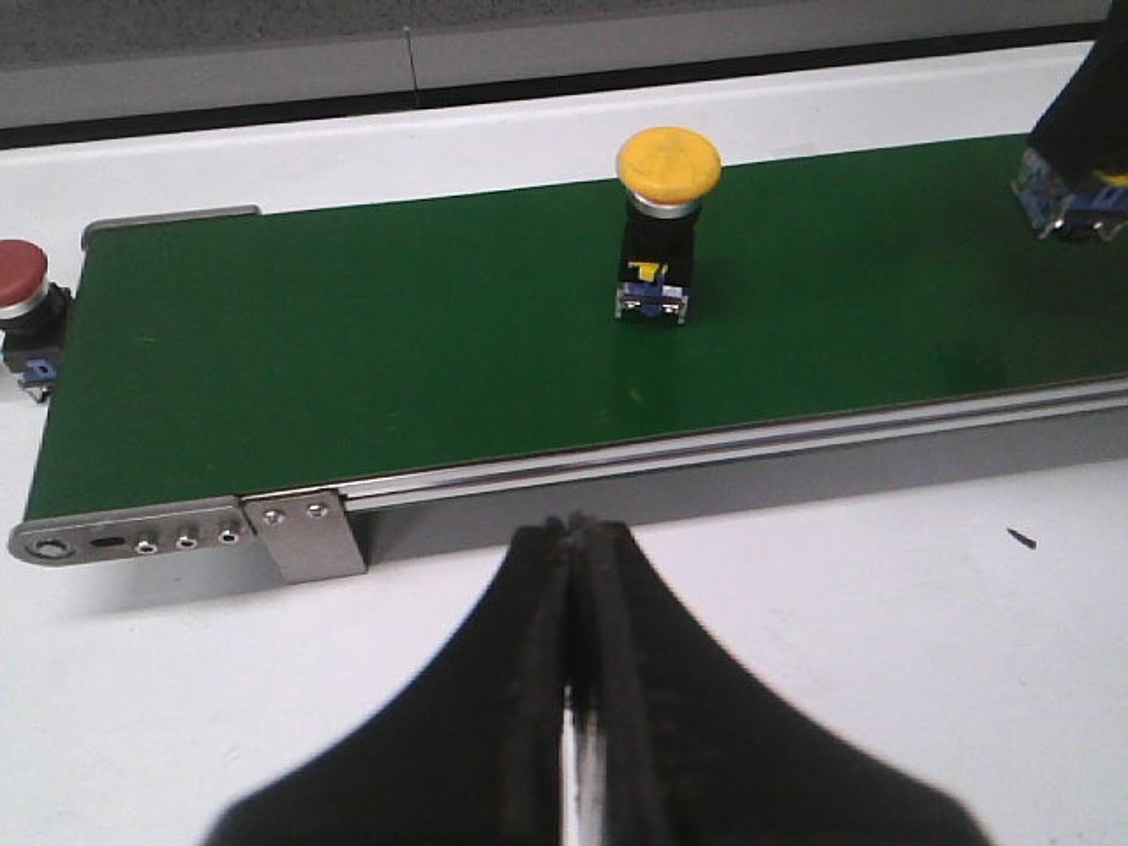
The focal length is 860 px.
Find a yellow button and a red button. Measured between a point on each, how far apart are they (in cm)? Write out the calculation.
Yellow button: at (667, 163), depth ≈ 31.0 cm
Red button: at (22, 259), depth ≈ 37.5 cm
Gap in the image plane ≈ 27.1 cm
Depth gap = 37.5 - 31.0 = 6.5 cm
Distance = √(gap in the image plane² + depth gap²) = √(27.1² + 6.5²) = 27.9 cm
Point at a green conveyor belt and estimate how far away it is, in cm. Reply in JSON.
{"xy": [311, 348], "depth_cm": 35.5}
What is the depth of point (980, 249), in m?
0.39
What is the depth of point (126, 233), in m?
0.39
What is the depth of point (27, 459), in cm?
40.3
